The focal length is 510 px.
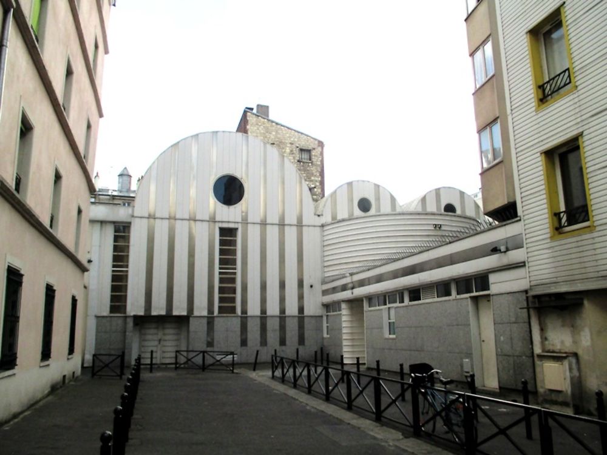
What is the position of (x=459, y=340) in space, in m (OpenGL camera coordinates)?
(4.46, -3.25, -14.56)

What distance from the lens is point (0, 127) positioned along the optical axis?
8.55 meters

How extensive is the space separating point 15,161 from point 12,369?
12.9 feet

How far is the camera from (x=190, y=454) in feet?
23.7

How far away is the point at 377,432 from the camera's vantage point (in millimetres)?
8625

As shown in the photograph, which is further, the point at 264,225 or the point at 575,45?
the point at 264,225

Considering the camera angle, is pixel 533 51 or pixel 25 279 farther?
pixel 533 51

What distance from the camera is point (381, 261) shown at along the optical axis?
23.4m

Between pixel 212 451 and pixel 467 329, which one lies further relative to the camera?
pixel 467 329

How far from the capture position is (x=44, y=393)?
1241cm

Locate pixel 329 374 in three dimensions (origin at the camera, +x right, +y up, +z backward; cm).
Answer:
(63, -359, -1239)

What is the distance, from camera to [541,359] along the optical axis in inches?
432

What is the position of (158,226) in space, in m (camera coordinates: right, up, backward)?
(-7.21, 0.05, -25.20)

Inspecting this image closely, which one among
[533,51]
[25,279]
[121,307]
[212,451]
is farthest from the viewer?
[121,307]

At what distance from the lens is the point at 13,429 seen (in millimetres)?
8609

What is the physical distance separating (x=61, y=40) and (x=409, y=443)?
39.4 feet

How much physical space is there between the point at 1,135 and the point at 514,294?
11.3m

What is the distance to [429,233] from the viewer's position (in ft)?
83.5

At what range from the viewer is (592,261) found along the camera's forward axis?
393 inches

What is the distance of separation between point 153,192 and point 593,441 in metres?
22.2

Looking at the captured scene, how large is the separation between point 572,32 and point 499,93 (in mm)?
3094

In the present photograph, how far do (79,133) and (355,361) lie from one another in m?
15.1

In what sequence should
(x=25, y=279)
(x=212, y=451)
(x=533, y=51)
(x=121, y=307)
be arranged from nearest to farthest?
(x=212, y=451)
(x=25, y=279)
(x=533, y=51)
(x=121, y=307)
